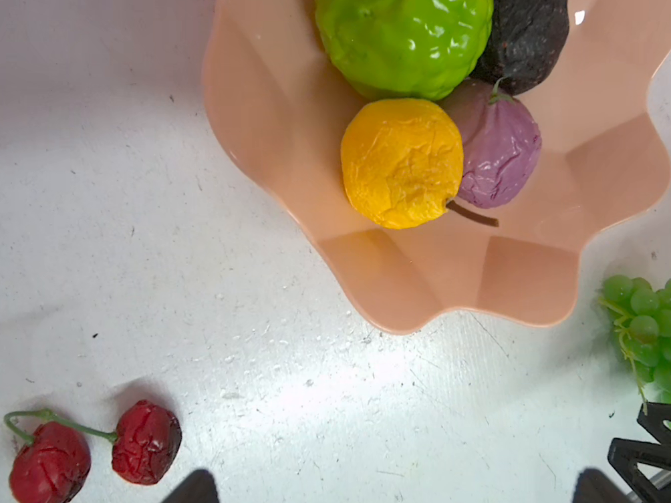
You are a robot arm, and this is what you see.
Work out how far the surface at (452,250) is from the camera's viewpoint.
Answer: roughly 23.1 centimetres
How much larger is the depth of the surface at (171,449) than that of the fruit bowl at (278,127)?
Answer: roughly 3.1 centimetres
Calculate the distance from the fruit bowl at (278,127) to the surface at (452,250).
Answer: roughly 10.6 centimetres
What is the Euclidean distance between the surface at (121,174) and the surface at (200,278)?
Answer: roughly 5.5 centimetres
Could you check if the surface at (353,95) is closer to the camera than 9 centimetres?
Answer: no
